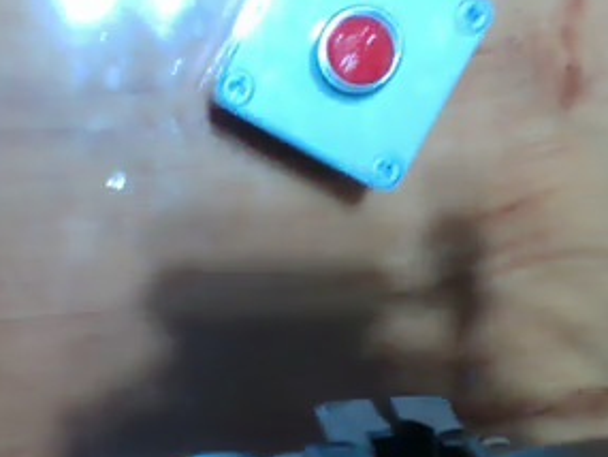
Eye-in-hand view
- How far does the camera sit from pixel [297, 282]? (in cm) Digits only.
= 43.0
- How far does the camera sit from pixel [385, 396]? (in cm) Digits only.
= 44.3
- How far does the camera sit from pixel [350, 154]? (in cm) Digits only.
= 34.0
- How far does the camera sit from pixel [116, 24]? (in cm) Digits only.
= 40.4
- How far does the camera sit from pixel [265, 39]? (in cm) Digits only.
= 33.1
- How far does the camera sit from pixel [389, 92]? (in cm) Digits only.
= 33.8
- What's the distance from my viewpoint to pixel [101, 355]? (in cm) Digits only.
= 42.1
